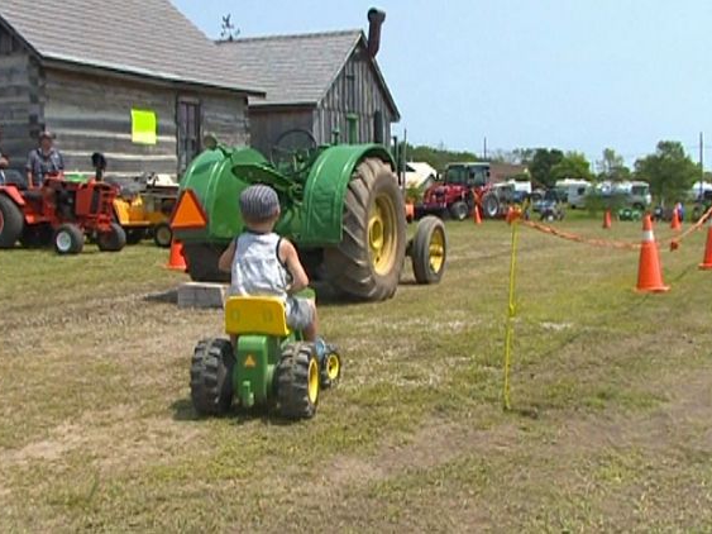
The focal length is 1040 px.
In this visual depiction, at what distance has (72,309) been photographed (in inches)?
369

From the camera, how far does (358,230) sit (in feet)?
30.3

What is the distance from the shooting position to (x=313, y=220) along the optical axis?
9039mm

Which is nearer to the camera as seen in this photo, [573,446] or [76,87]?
[573,446]

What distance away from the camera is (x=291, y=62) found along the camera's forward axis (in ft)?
104

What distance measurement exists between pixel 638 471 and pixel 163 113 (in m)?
17.7

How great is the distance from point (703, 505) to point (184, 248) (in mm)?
6684

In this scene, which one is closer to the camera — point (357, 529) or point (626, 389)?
point (357, 529)

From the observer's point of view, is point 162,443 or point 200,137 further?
point 200,137

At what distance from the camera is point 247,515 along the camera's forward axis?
13.3 feet

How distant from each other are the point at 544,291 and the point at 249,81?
565 inches

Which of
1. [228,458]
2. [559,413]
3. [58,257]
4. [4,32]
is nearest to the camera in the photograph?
[228,458]

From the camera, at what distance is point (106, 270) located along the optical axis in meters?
12.6

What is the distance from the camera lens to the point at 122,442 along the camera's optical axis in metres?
5.03

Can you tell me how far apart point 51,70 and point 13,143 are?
1.46 m

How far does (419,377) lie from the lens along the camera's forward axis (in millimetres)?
6379

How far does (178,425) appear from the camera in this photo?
5321mm

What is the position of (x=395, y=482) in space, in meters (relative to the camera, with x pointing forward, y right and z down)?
(4.45, 0.17, 0.92)

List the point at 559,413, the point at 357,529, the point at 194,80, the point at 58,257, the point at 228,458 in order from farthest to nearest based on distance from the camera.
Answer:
the point at 194,80 > the point at 58,257 > the point at 559,413 > the point at 228,458 > the point at 357,529

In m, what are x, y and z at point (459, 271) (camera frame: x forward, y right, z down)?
(13.25, 1.31, 0.06)

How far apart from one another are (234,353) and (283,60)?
2751cm

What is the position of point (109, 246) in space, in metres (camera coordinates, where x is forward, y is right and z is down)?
(15.17, -3.63, -0.31)

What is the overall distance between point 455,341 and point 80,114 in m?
12.8
